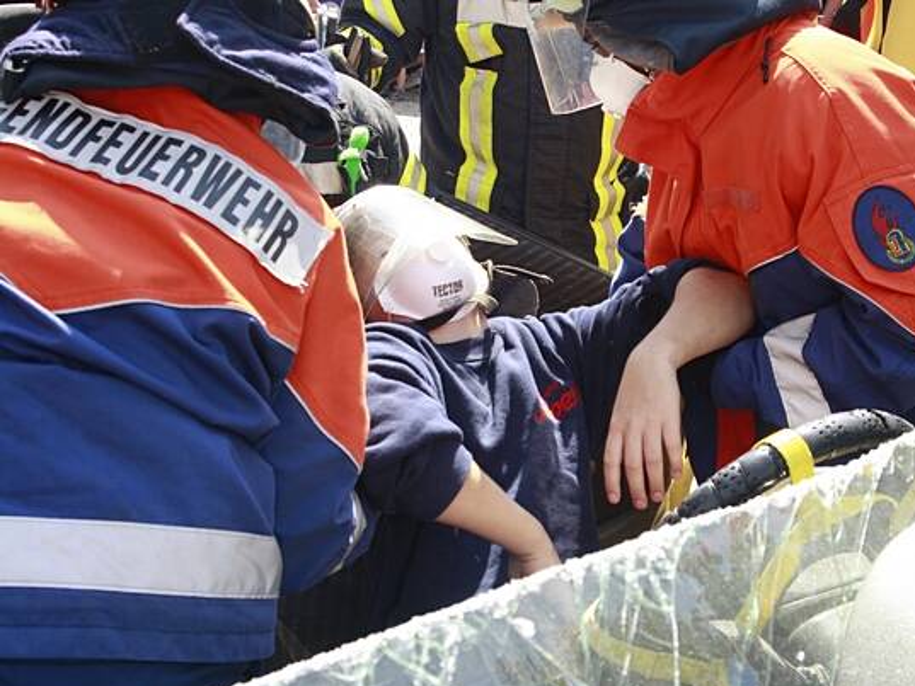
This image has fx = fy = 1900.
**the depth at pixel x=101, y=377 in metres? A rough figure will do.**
roughly 1.9 m

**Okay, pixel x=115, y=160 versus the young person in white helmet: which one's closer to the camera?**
pixel x=115, y=160

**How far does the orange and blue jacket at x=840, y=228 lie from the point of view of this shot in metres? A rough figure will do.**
roughly 2.3 m

